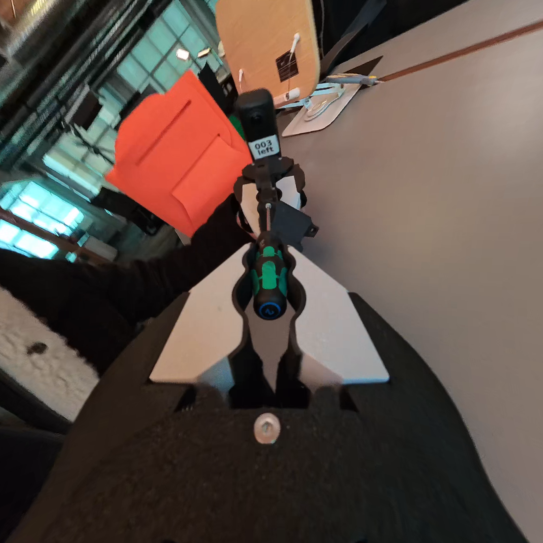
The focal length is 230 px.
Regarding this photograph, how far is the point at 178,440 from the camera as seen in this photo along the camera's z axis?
0.048 m

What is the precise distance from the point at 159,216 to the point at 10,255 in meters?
0.312

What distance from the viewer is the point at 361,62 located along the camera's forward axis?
2.022ft

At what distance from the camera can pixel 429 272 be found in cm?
23.5

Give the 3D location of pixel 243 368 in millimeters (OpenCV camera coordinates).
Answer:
(-9, 33, 77)

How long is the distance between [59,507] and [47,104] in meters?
6.676

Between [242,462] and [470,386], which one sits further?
[470,386]

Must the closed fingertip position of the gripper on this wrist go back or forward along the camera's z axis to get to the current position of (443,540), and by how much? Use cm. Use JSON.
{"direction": "back", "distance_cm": 11.6}

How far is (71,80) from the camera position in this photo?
4291mm

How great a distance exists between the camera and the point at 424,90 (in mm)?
389

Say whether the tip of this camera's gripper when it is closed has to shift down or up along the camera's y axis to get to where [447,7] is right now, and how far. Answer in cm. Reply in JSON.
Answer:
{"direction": "up", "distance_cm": 76.7}

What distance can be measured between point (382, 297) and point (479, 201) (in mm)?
140

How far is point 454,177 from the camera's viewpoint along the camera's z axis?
27.1 cm

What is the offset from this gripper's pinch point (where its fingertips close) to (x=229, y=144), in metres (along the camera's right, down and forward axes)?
(-0.107, -0.307, 0.428)

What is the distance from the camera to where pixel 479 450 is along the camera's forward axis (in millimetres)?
155

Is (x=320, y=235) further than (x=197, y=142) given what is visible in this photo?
No

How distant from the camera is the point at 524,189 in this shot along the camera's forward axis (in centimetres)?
21.8

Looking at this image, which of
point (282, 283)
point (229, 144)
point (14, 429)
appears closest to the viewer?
point (282, 283)

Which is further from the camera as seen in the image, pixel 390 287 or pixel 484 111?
pixel 484 111

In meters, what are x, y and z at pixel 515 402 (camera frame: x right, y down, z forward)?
(0.167, 0.090, 0.156)

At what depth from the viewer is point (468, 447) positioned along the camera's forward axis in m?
0.050

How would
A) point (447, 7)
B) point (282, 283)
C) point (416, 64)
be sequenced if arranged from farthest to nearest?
point (447, 7) → point (416, 64) → point (282, 283)

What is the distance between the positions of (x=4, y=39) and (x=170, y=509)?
544.1cm

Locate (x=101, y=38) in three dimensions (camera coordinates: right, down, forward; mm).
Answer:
(-3150, -4333, 4233)

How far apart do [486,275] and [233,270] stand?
0.230m

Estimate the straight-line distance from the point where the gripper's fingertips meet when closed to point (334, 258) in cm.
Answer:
19.4

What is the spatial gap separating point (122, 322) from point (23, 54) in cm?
516.1
